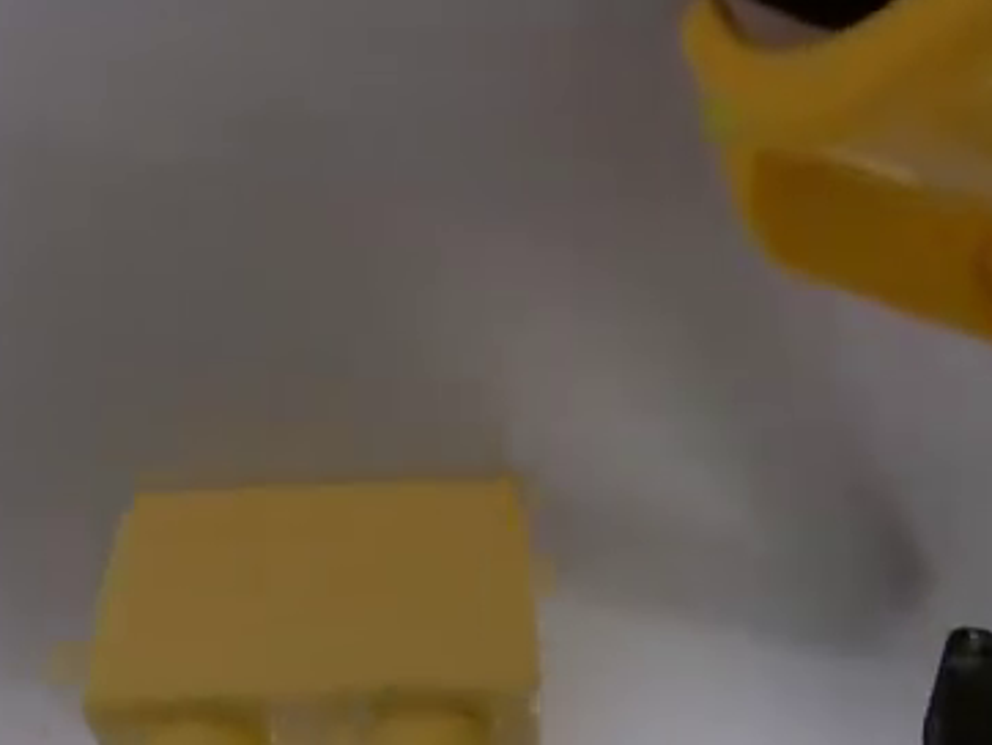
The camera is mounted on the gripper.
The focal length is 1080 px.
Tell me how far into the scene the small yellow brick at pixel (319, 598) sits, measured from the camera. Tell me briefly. 3 in from the camera.
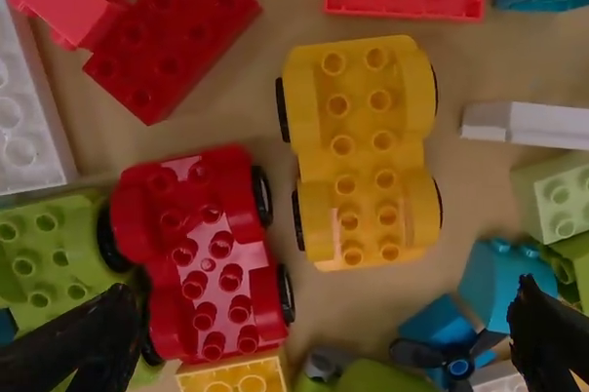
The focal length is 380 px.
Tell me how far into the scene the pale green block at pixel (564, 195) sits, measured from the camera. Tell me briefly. 7 in from the camera.
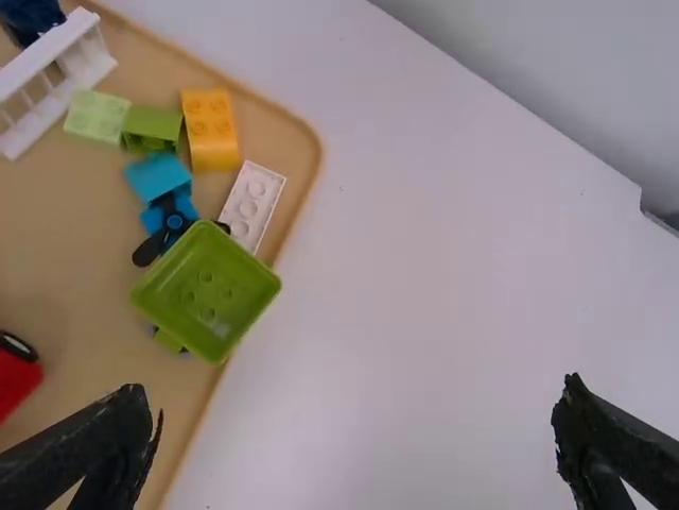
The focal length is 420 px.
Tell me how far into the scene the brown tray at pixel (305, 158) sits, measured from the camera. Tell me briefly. 13 in from the camera.
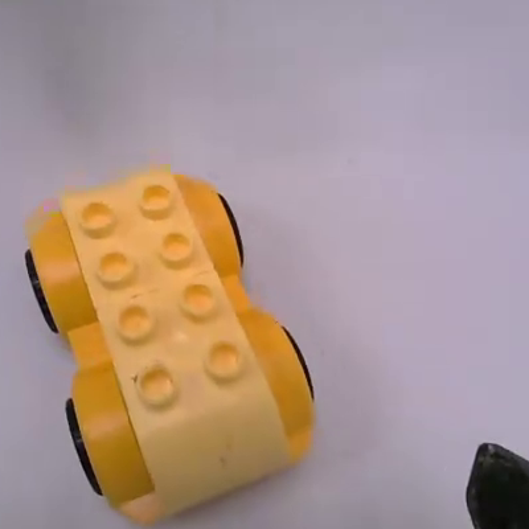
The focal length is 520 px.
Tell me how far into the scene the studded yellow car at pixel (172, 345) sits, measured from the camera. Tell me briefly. 5 in from the camera.
